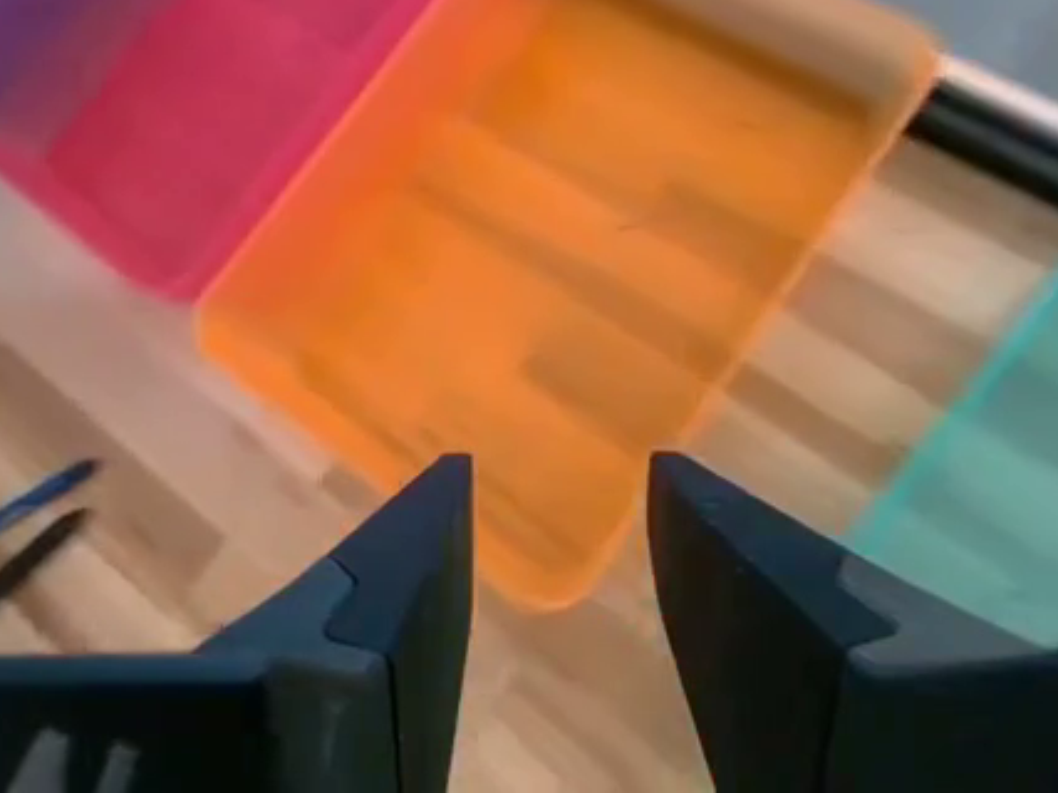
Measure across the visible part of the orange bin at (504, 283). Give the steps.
Physical span ≈ 19.3 cm
Edges: (390, 61), (748, 339)
Span in the image = √((748 - 390)² + (339 - 61)²) = 453 px
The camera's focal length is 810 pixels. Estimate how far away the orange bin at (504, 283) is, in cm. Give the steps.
Distance = focal length × physical span / span in the image = 810 × 19.3 / 453 = 34.5 cm
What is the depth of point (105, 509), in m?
0.379
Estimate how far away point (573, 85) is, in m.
0.389
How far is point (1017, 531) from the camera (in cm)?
30.6
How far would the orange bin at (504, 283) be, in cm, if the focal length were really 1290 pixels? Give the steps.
Distance = focal length × physical span / span in the image = 1290 × 19.3 / 453 = 55.0 cm
